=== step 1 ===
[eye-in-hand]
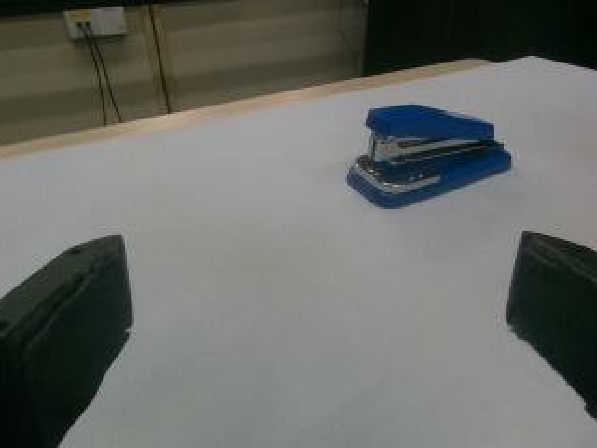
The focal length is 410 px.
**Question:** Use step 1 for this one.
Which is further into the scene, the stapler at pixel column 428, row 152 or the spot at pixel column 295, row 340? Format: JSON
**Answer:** {"result": "stapler at pixel column 428, row 152"}

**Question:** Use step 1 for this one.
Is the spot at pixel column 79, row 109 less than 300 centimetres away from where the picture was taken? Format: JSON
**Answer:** {"result": true}

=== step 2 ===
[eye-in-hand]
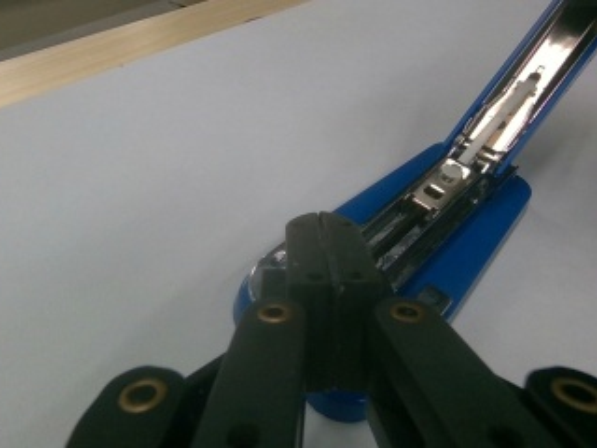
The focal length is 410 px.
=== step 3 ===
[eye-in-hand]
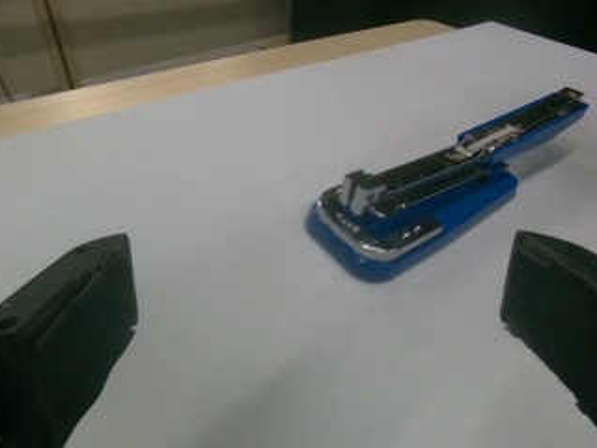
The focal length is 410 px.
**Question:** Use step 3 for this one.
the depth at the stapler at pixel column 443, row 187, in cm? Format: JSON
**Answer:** {"result_cm": 21.7}

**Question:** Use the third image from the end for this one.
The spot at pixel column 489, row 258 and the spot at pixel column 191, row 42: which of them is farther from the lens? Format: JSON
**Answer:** {"result": "spot at pixel column 191, row 42"}

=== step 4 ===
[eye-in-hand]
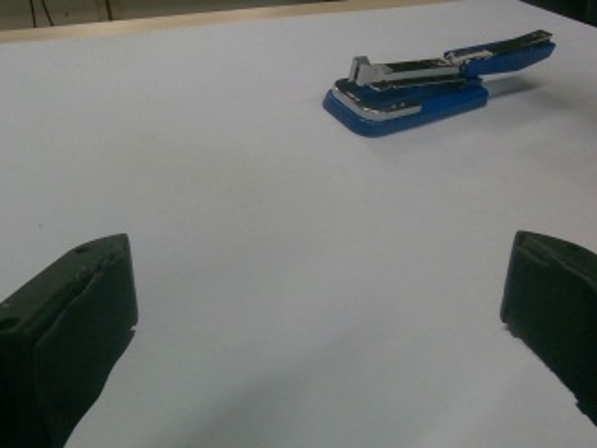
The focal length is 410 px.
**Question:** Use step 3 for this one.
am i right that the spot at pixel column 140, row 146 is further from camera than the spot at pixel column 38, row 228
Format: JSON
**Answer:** {"result": true}

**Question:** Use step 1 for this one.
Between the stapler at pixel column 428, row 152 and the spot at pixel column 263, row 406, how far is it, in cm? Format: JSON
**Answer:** {"result_cm": 21.9}

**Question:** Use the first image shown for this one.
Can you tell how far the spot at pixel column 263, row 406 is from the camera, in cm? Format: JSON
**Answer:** {"result_cm": 16.9}

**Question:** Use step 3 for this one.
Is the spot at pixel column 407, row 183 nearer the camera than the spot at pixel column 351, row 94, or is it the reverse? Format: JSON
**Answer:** {"result": "spot at pixel column 407, row 183"}

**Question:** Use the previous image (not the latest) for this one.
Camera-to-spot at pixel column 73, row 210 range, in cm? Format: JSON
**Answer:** {"result_cm": 21.3}

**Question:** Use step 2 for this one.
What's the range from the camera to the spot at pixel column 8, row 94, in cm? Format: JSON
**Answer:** {"result_cm": 25.2}

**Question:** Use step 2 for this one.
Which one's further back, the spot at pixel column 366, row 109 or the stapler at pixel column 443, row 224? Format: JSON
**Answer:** {"result": "spot at pixel column 366, row 109"}

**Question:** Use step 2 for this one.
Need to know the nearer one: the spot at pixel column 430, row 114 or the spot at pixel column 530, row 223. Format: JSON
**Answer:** {"result": "spot at pixel column 530, row 223"}

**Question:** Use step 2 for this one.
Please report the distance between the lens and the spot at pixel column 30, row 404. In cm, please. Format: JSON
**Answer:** {"result_cm": 11.0}

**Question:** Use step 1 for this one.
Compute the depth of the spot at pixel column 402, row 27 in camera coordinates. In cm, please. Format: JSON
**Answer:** {"result_cm": 132.6}

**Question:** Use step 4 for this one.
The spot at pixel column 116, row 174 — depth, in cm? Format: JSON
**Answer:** {"result_cm": 21.6}

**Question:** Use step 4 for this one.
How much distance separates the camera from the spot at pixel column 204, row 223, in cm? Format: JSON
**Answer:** {"result_cm": 19.8}

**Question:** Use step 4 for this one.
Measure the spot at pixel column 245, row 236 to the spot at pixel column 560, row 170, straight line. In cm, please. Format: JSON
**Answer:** {"result_cm": 21.8}

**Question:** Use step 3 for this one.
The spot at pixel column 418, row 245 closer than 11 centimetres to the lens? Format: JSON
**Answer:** {"result": false}

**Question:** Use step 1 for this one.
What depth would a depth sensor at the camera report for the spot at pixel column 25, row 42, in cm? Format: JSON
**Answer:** {"result_cm": 113.9}

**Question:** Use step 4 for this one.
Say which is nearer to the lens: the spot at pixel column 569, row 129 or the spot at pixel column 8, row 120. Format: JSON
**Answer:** {"result": "spot at pixel column 8, row 120"}

